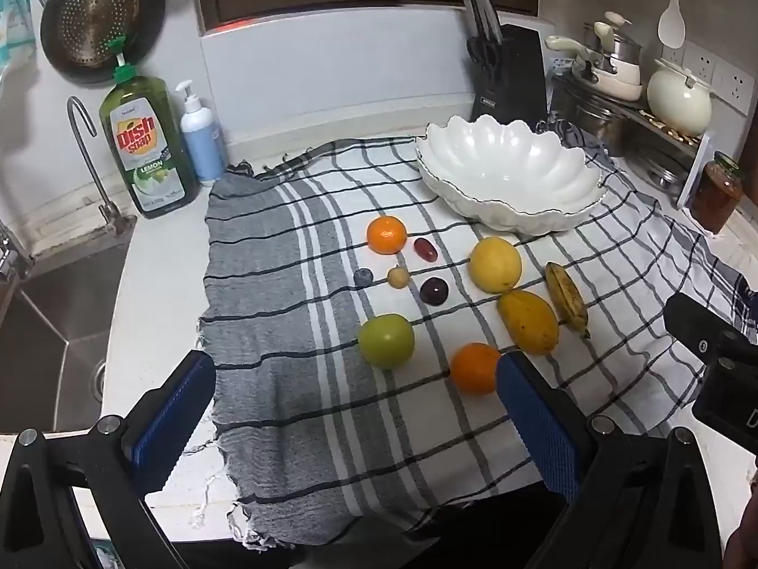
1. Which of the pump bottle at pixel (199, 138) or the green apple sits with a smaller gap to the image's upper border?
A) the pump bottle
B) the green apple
A
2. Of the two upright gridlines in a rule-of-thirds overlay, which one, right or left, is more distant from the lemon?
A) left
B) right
A
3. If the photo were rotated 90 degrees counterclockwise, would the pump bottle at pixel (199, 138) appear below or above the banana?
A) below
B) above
A
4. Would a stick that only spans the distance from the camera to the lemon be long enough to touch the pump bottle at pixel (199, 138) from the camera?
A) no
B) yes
A
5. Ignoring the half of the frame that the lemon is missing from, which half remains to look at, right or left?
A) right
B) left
A
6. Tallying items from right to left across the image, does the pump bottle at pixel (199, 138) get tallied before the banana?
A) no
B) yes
A
